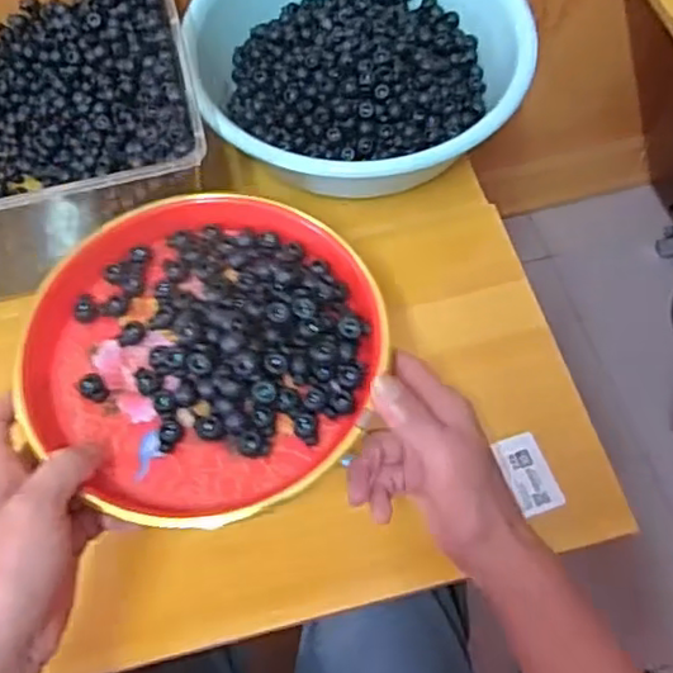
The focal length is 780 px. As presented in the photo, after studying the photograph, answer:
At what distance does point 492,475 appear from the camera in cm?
44.3

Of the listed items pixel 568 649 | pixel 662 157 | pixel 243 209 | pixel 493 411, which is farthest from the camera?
pixel 662 157

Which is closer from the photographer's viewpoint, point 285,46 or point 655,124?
point 285,46

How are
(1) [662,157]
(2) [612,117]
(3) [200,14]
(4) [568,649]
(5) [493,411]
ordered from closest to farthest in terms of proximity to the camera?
(4) [568,649]
(5) [493,411]
(3) [200,14]
(2) [612,117]
(1) [662,157]

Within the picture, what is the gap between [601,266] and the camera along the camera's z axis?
121.1 cm

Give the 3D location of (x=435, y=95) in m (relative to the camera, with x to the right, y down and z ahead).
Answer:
(0.086, -0.211, 0.685)

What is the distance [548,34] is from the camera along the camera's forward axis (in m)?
0.924

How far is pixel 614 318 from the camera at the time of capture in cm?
117.3

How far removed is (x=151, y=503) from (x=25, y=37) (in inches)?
19.31

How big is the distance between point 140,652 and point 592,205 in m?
0.991

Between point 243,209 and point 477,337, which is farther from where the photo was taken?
point 477,337

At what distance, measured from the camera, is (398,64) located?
2.217ft

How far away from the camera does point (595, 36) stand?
36.59 inches

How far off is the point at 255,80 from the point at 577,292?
2.229 feet

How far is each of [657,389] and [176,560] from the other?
76.1cm

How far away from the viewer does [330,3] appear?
0.735 metres

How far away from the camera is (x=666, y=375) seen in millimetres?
1096

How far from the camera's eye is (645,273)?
1.188 metres

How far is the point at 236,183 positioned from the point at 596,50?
20.03 inches

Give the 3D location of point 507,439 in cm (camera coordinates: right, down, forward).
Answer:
(12.6, 7.6, 58.7)

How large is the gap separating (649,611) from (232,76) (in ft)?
2.601

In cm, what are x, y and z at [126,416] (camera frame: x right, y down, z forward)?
(-12.6, 4.8, 46.6)
